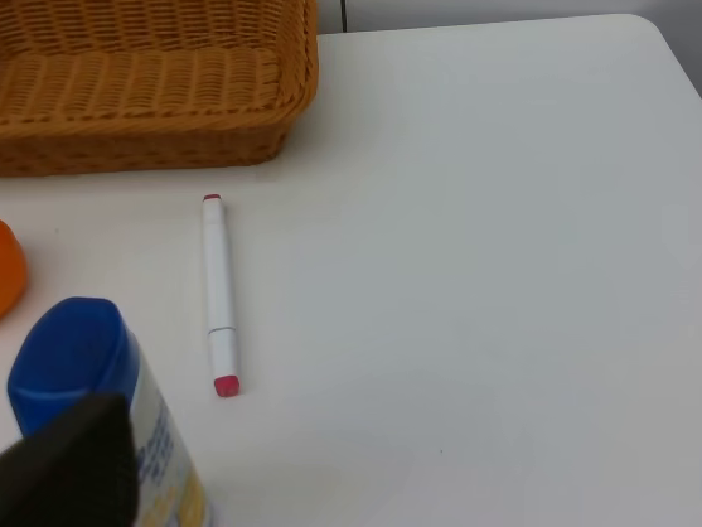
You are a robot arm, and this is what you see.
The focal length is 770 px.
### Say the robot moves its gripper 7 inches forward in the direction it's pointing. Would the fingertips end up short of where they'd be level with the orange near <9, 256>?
yes

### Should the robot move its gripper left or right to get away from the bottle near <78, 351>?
right

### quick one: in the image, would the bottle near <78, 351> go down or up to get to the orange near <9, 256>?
up

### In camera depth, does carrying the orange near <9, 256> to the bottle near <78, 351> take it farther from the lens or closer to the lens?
closer

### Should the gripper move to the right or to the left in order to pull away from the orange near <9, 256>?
right

